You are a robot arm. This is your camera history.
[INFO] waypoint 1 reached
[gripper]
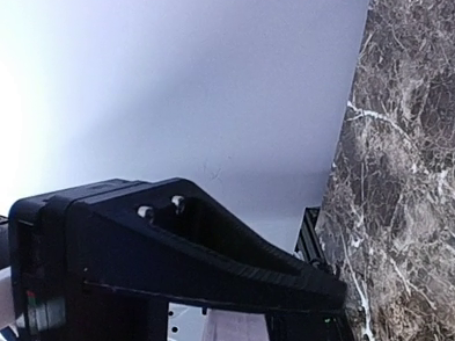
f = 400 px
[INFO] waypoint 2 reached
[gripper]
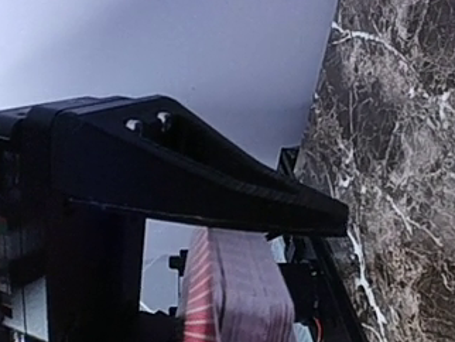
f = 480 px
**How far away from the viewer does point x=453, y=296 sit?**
around 11in

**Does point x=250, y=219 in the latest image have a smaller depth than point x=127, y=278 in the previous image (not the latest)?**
no

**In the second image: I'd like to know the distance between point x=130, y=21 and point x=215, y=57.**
around 4in

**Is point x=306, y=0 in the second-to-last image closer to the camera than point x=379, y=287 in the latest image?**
no

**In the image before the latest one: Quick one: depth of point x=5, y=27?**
around 18in

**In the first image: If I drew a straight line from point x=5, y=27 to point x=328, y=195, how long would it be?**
around 19in

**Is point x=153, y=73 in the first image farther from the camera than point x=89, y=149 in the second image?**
yes

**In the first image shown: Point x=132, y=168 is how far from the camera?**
around 22in

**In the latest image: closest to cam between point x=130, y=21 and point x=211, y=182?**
point x=211, y=182

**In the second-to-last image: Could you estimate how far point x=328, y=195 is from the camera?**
around 20in

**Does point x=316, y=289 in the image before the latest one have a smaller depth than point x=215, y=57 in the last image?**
yes

